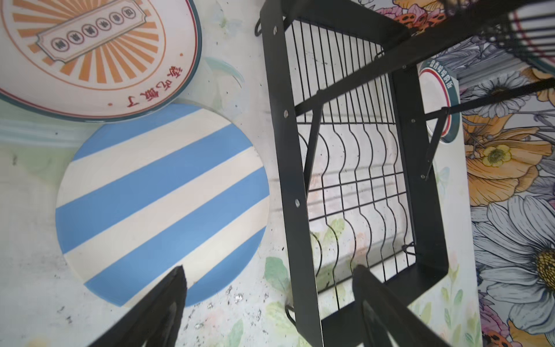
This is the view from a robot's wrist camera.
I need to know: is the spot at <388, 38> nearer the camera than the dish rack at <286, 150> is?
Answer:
No.
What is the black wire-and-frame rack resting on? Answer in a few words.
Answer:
a pale, leaf-patterned surface
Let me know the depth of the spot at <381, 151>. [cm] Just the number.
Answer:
36.0
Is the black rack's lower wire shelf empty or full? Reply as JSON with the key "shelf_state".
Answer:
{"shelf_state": "empty"}
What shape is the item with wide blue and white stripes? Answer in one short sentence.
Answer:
It is round.
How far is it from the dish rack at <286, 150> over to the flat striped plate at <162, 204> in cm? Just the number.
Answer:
14.6
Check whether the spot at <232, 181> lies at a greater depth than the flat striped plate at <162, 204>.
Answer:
Yes.
